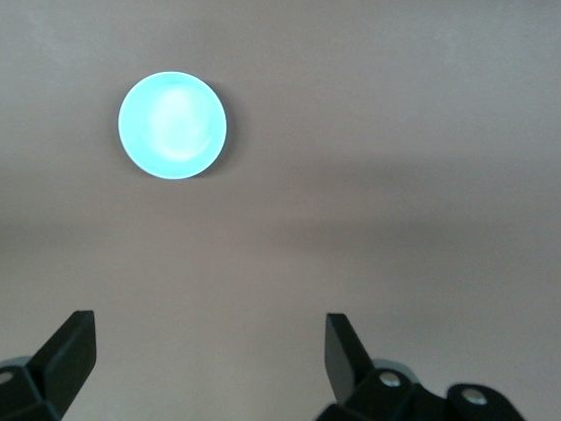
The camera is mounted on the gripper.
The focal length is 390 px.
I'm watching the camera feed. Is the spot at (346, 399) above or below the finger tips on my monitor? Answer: Below
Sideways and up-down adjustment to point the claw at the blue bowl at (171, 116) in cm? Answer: Left 6.8 cm, up 9.9 cm
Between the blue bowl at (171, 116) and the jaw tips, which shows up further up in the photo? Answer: The blue bowl at (171, 116)
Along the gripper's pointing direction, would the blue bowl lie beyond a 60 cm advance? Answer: No
